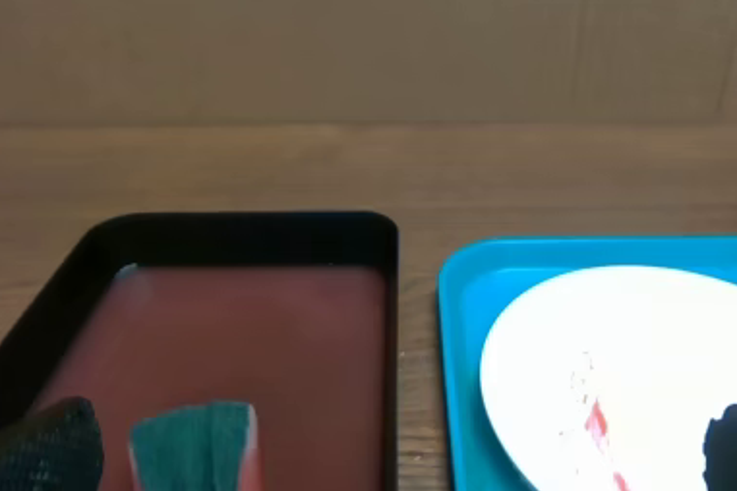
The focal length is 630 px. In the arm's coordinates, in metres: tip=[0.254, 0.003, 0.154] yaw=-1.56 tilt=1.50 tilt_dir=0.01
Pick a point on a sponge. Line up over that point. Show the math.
Sponge: pixel (196, 443)
Where the gripper would land: below the image
Gap right in the image ≈ -0.083 m
Gap up in the image ≈ 0.105 m
Image right, in the arm's axes = (cos(yaw), sin(yaw)) = (cos(-1.56), sin(-1.56)) = (0.011, -1.000)
Image up, in the arm's axes = (-sin(yaw), cos(yaw)) = (1.000, 0.011)
Move = gap right * image right + gap up * image up = -0.083 * (0.011, -1.000) + 0.105 * (1.000, 0.011) = (0.104, 0.084) m
Target = tip + move = (0.254, 0.003) + (0.104, 0.084) = (0.358, 0.087) m
Length of the move = sqrt(0.104^2 + 0.084^2) = 0.134 m
Already lined up (within 0.02 m)? 0.134 >= 0.02, so no
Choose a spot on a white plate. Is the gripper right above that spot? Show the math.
White plate: pixel (650, 341)
Where the gripper would land: below the image
Gap right in the image ≈ 0.132 m
Gap up in the image ≈ 0.188 m
Image right, in the arm's axes = (cos(yaw), sin(yaw)) = (cos(-1.56), sin(-1.56)) = (0.011, -1.000)
Image up, in the arm's axes = (-sin(yaw), cos(yaw)) = (1.000, 0.011)
Move = gap right * image right + gap up * image up = 0.132 * (0.011, -1.000) + 0.188 * (1.000, 0.011) = (0.189, -0.130) m
Target = tip + move = (0.254, 0.003) + (0.189, -0.130) = (0.443, -0.127) m
Length of the move = sqrt(0.189^2 + (-0.130)^2) = 0.229 m
Lined up (within 0.02 m)? 0.229 >= 0.02, so no
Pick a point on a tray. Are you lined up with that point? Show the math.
Tray: pixel (147, 250)
Where the gripper would land: below the image
Gap right in the image ≈ -0.159 m
Gap up in the image ≈ 0.260 m
Image right, in the arm's axes = (cos(yaw), sin(yaw)) = (cos(-1.56), sin(-1.56)) = (0.011, -1.000)
Image up, in the arm's axes = (-sin(yaw), cos(yaw)) = (1.000, 0.011)
Move = gap right * image right + gap up * image up = -0.159 * (0.011, -1.000) + 0.260 * (1.000, 0.011) = (0.258, 0.162) m
Target = tip + move = (0.254, 0.003) + (0.258, 0.162) = (0.512, 0.165) m
Length of the move = sqrt(0.258^2 + 0.162^2) = 0.305 m
Lined up (within 0.02 m)? 0.305 >= 0.02, so no
